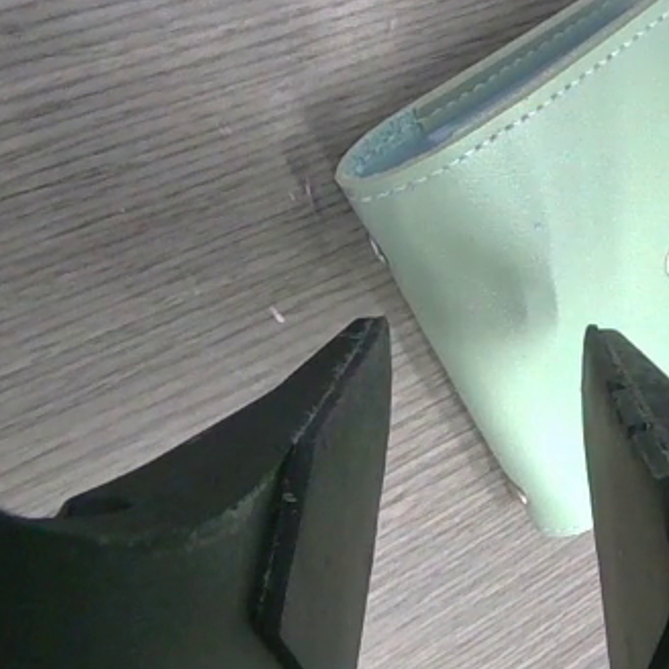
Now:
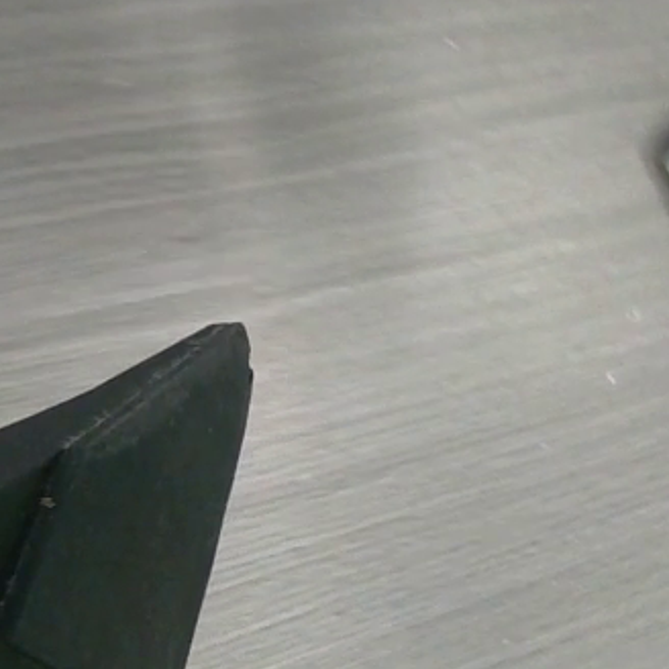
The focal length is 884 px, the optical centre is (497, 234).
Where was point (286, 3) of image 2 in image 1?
out of view
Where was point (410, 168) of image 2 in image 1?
out of view
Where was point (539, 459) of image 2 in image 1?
hidden
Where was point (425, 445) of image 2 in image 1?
out of view
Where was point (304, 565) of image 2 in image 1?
out of view
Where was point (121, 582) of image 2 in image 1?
on the gripper
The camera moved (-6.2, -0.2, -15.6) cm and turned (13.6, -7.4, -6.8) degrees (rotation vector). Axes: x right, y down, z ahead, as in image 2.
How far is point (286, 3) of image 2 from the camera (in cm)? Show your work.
In image 1: out of view, so can't triangulate
Depth by eye: about 24.0 cm
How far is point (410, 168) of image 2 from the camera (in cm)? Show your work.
In image 1: out of view, so can't triangulate
Depth by eye: about 26.4 cm
